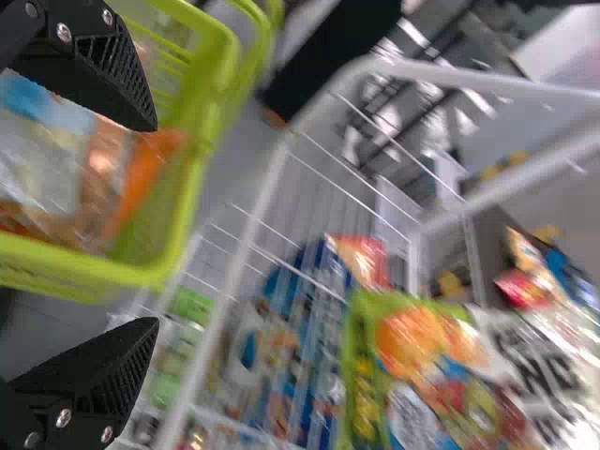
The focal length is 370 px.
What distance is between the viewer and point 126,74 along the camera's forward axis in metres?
0.141

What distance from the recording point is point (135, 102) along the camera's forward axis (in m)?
0.148

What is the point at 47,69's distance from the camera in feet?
0.402

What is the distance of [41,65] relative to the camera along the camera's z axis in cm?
12.0

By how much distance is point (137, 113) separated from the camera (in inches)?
6.03

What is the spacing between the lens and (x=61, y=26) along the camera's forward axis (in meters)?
0.106

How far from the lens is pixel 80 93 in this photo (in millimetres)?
139
